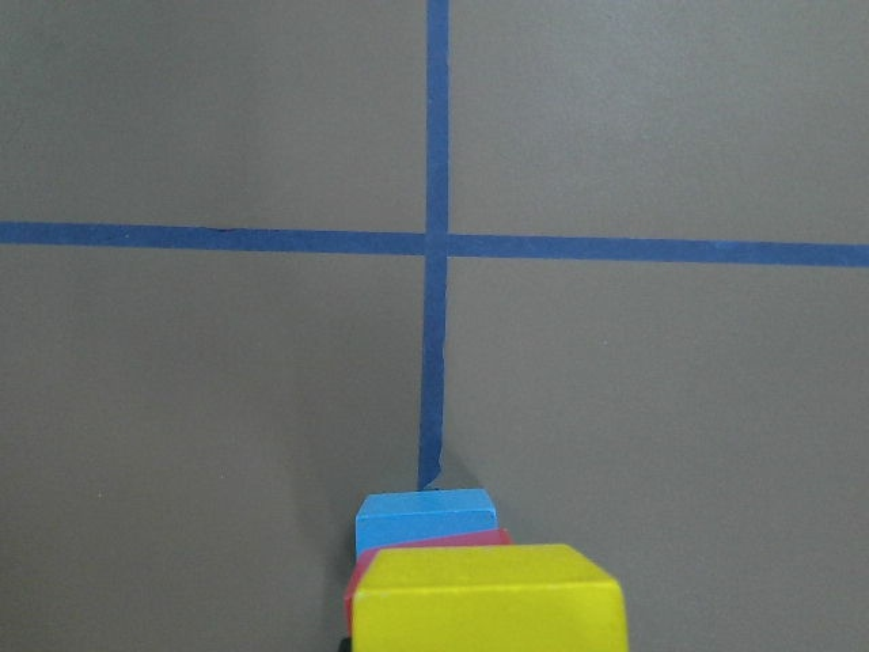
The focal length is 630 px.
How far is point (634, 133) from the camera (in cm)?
28.2
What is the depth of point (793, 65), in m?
0.285
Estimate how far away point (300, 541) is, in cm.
26.8
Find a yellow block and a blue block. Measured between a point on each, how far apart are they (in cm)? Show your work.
Yellow block: at (489, 598), depth: about 13.8 cm
Blue block: at (422, 519), depth: about 22.0 cm
Difference in the image plane: about 1.8 cm
Depth difference = 22.0 - 13.8 = 8.2 cm
Straight-line distance = sqrt(difference in the image plane^2 + depth difference^2) = sqrt(1.8^2 + 8.2^2) = 8.4 cm
